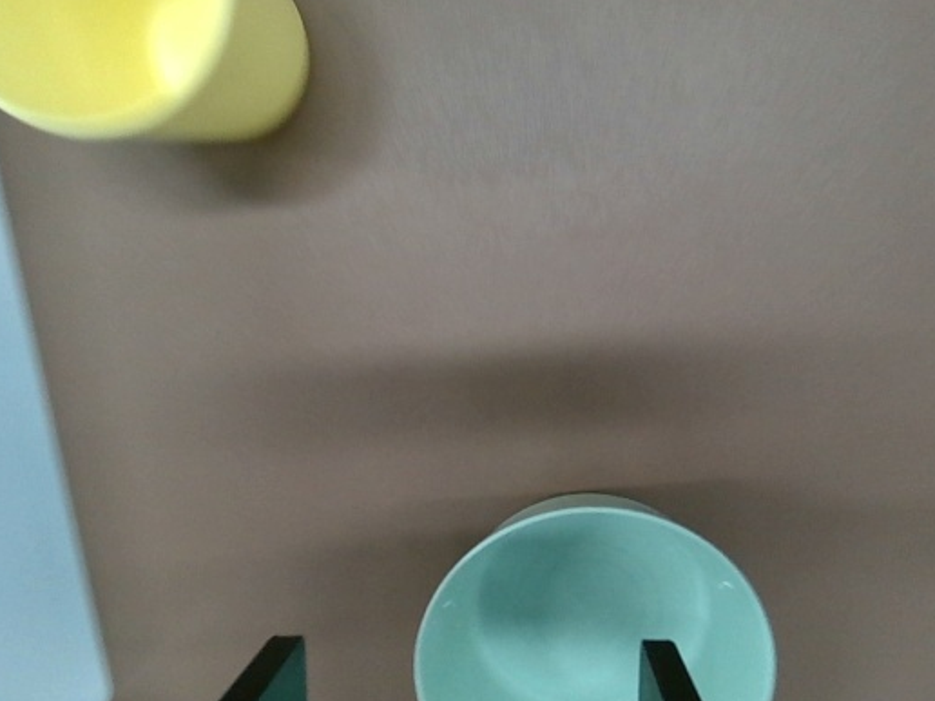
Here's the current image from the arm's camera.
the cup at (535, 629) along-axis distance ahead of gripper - 10.7 cm
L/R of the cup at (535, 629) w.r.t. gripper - right
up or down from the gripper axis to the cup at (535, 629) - down
